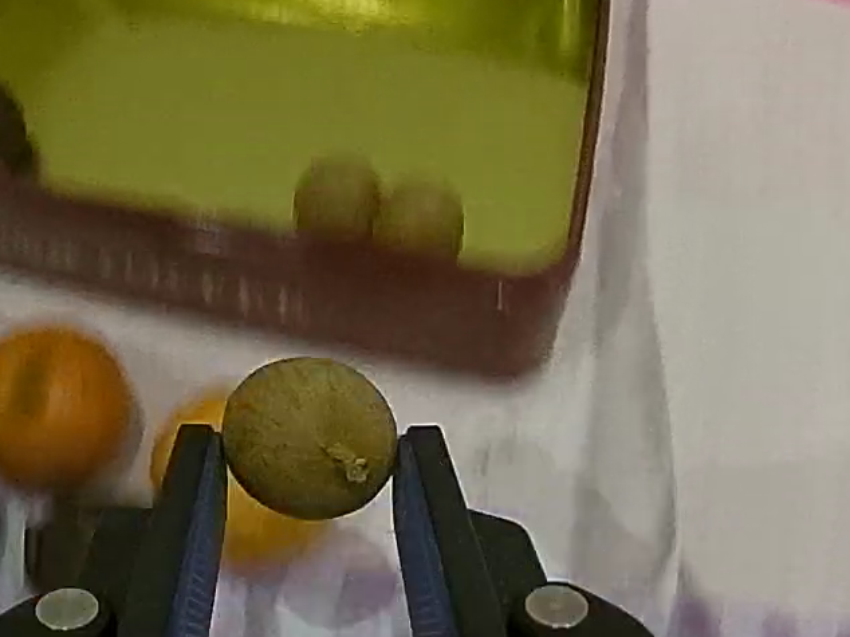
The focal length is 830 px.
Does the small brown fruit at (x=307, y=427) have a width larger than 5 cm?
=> nope
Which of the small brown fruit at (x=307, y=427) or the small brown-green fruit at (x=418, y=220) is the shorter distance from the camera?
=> the small brown fruit
